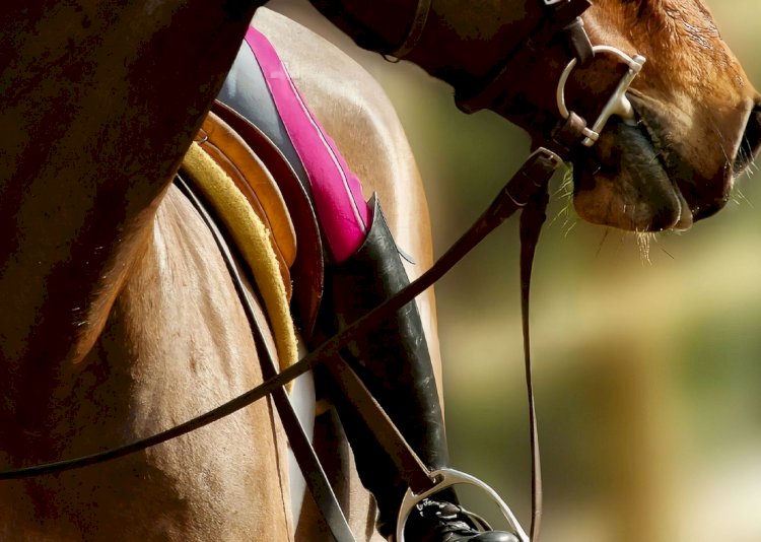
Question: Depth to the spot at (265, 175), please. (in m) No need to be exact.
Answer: About 2.5 m.

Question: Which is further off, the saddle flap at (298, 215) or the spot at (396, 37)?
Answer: The saddle flap at (298, 215).

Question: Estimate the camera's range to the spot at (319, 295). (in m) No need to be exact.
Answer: About 2.5 m.

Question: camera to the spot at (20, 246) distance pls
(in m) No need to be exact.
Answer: About 1.9 m.

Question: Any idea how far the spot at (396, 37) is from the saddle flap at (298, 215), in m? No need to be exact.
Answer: About 0.6 m.

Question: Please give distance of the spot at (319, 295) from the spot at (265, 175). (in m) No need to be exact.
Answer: About 0.2 m.

